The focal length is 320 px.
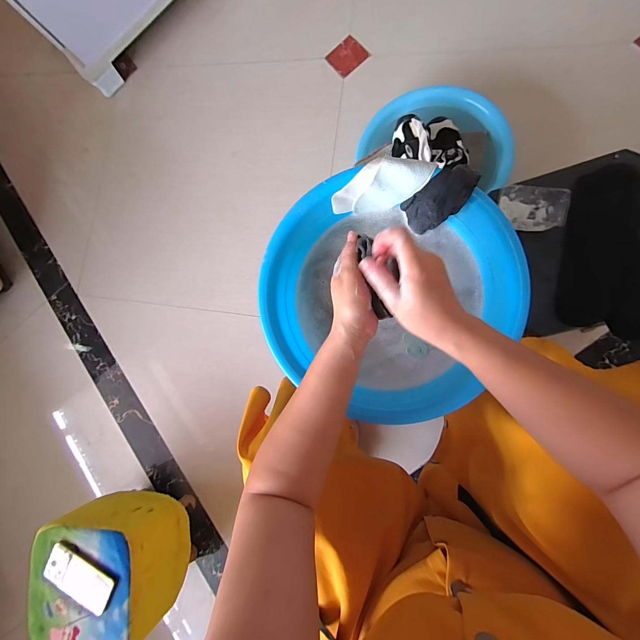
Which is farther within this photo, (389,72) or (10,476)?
(10,476)

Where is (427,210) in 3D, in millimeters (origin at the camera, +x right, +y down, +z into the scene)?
(159, -163, 475)

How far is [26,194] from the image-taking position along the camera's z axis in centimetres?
112.0

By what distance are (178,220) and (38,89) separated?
2.652 ft

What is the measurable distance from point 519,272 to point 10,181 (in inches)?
61.88

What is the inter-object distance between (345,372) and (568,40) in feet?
3.553

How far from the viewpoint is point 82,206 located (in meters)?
1.059

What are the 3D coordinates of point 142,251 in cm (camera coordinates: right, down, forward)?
(-55.3, -21.5, 100.3)

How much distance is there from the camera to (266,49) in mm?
982

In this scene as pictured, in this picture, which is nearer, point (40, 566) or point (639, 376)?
point (639, 376)

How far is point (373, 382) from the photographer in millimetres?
511

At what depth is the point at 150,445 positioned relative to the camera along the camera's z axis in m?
0.975

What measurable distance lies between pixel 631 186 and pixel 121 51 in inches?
55.09

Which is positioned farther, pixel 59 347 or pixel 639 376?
pixel 59 347

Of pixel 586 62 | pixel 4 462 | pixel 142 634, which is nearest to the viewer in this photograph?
pixel 142 634

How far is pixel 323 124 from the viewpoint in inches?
36.96

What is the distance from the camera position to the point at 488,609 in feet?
0.860

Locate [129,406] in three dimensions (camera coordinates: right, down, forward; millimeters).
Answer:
(-604, 274, 1016)

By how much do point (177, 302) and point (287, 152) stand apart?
571 millimetres

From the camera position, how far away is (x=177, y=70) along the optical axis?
41.62 inches

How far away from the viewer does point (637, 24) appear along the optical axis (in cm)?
76.8

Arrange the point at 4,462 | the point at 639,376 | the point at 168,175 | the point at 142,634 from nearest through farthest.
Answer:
the point at 639,376 < the point at 142,634 < the point at 168,175 < the point at 4,462

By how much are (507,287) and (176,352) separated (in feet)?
2.834
